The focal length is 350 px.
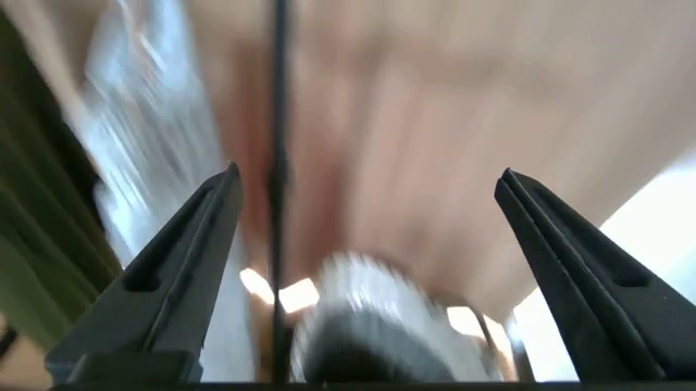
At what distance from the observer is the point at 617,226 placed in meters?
0.749

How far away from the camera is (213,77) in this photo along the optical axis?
2.112ft

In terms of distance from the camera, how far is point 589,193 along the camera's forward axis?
71.1cm

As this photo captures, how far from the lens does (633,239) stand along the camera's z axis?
0.753 metres

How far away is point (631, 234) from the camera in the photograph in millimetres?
746
